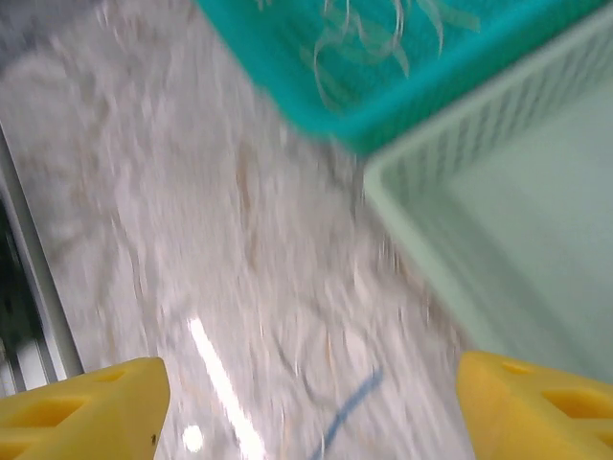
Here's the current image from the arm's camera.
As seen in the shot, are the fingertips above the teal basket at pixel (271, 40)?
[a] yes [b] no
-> [b]
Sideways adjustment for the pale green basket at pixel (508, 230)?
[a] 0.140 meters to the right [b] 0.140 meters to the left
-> [a]
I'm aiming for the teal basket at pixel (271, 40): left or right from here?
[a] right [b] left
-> [b]
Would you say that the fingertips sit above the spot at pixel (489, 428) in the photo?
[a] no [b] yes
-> [b]
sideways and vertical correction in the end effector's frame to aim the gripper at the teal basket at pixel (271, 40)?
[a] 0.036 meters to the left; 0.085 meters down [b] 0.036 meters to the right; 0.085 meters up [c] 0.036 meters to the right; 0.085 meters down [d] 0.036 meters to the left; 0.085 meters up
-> [d]
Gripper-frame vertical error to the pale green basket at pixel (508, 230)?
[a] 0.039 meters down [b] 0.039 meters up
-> [a]
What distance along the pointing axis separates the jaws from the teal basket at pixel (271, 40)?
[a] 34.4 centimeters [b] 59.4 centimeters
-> [a]
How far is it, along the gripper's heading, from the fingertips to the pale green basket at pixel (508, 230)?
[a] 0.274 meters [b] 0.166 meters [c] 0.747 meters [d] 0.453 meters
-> [b]
